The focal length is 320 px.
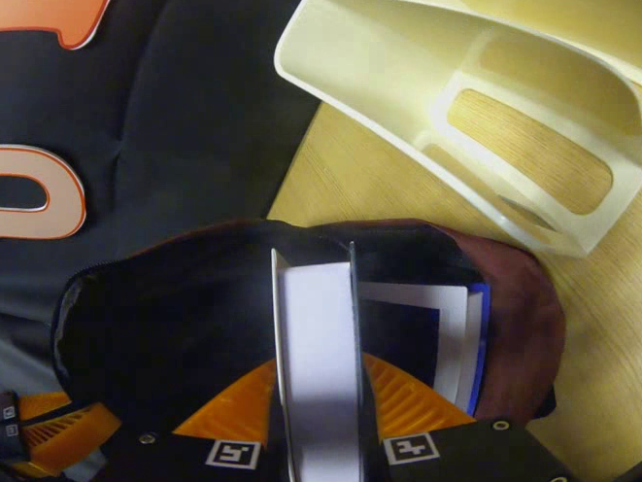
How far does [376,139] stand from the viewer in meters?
0.380

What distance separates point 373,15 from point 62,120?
0.411 metres

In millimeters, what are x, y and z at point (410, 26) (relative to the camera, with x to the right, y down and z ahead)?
(79, -206, 198)

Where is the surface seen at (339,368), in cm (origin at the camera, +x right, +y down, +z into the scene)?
(0.8, 6.0, 12.0)

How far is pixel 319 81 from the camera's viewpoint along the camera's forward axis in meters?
0.212

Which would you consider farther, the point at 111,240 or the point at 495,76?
the point at 111,240

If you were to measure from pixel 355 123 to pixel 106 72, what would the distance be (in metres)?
0.362

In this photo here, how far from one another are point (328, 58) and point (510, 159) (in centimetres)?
17.5

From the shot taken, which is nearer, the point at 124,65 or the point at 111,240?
the point at 124,65

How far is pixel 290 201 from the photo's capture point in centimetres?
55.5

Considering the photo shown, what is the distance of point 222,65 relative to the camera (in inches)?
14.01

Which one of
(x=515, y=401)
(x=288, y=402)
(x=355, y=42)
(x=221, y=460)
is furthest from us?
(x=355, y=42)

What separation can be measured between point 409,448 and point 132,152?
19.46 inches

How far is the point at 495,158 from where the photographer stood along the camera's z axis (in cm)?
22.7

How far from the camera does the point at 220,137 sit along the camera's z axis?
0.451m

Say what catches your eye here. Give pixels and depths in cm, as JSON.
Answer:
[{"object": "book", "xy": [319, 376], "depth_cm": 11.9}]

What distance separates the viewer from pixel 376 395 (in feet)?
0.343

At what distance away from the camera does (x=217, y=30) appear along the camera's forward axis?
0.305 metres
